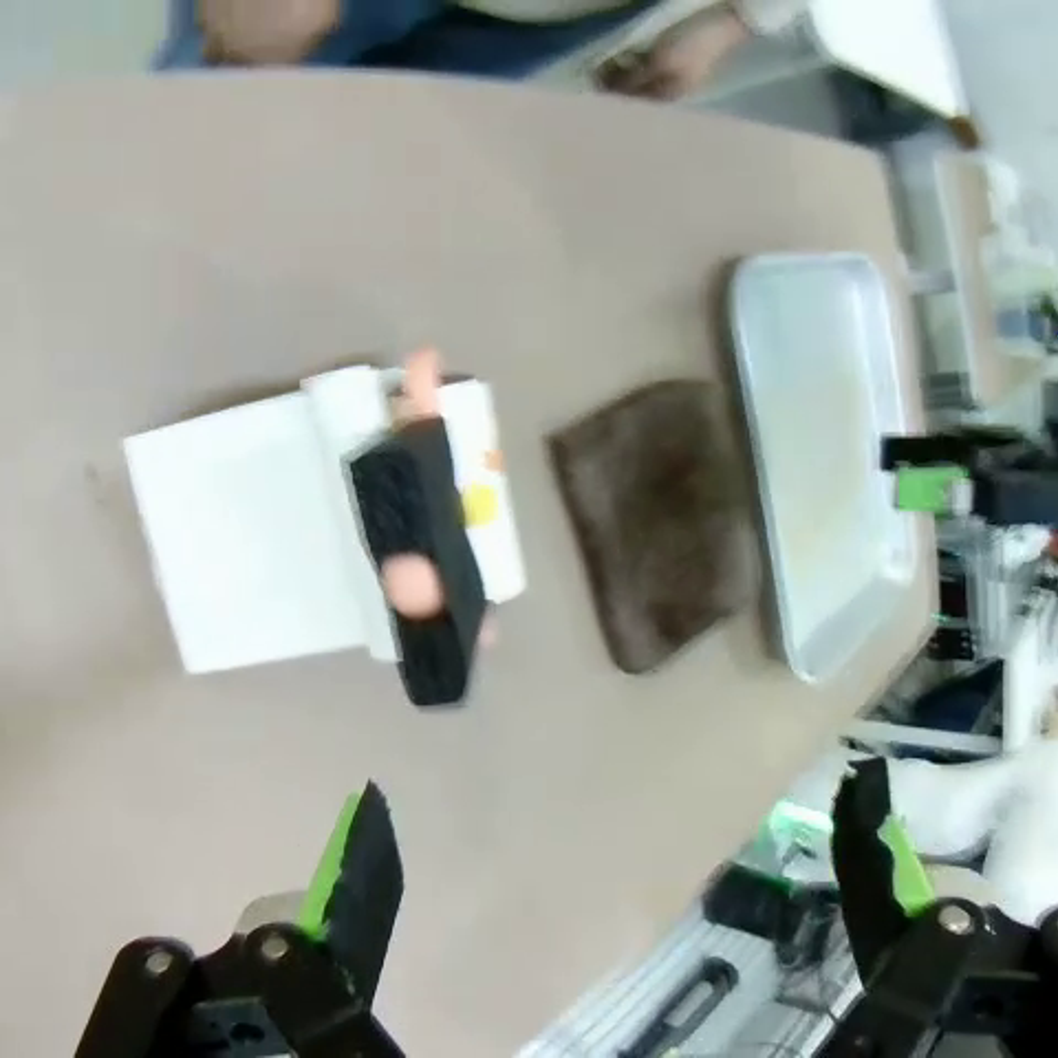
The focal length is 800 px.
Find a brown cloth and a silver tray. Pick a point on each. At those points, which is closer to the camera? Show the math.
Brown cloth: at (651, 474), depth: about 51.4 cm
Silver tray: at (814, 331), depth: about 69.4 cm
Depths: 51.4 < 69.4
Closer to the camera: brown cloth
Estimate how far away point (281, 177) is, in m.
0.339
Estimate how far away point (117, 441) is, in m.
0.294
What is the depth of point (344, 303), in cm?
36.8
